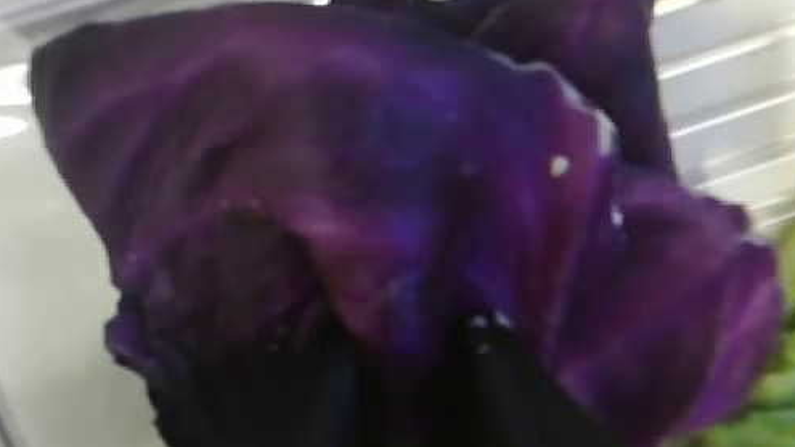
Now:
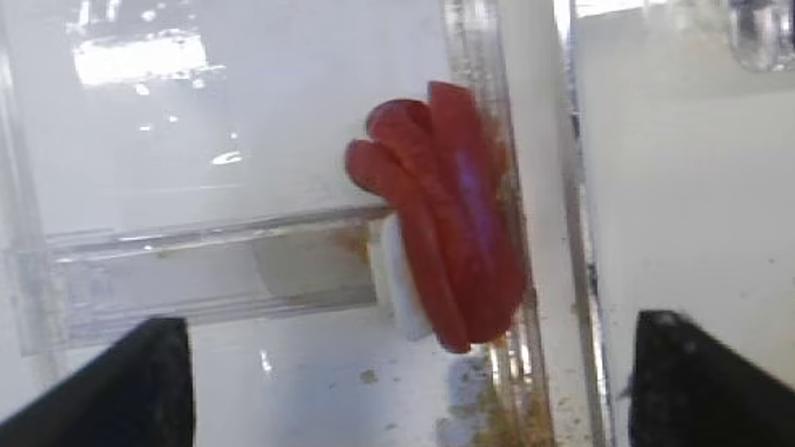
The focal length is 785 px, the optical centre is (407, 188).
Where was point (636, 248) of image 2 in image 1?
out of view
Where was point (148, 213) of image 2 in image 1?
out of view
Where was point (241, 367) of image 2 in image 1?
out of view
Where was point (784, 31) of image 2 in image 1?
out of view
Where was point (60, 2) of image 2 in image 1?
out of view
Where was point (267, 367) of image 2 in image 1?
out of view
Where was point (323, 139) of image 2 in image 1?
out of view
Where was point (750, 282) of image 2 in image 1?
out of view
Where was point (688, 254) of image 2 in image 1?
out of view
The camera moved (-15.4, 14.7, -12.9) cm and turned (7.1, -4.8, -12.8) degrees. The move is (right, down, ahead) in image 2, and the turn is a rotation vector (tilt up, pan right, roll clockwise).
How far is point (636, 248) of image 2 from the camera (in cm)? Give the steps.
Match in image 1: out of view, so can't triangulate
Depth by eye ≈ 28.4 cm
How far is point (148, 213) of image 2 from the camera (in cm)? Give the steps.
Match in image 1: out of view, so can't triangulate
Depth by eye ≈ 28.5 cm
